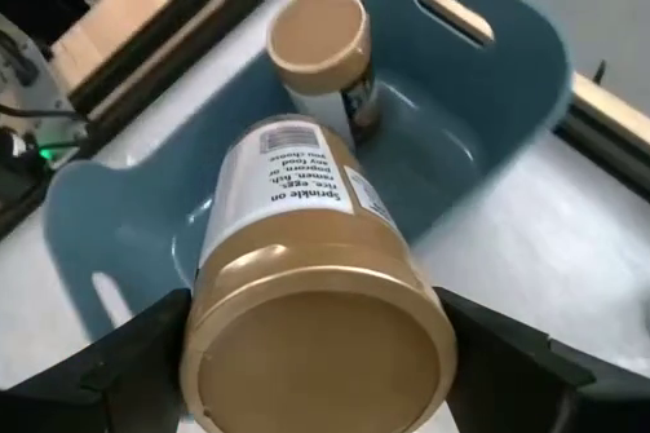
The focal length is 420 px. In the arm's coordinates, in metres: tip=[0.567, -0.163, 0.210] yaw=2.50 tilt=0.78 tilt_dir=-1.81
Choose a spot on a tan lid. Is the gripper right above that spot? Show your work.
Tan lid: pixel (318, 349)
Going straight down, the gripper lands at: (315, 305)
Gap right in the picture ≈ 0.006 m
Gap up in the picture ≈ -0.013 m
Picture right, in the arm's axes = (cos(yaw), sin(yaw)) = (cos(2.50), sin(2.50)) = (-0.801, 0.598)
Picture up, in the arm's axes = (-sin(yaw), cos(yaw)) = (-0.598, -0.801)
Move = gap right × picture right + gap up × picture up = 0.006 × (-0.801, 0.598) + (-0.013) × (-0.598, -0.801) = (0.003, 0.014) m
New position = tip + move = (0.567, -0.163) + (0.003, 0.014) = (0.570, -0.149) m
Length of the move = √(0.003² + 0.014²) = 0.014 m
Lined up (within 0.02 m)? 0.014 < 0.02, so yes
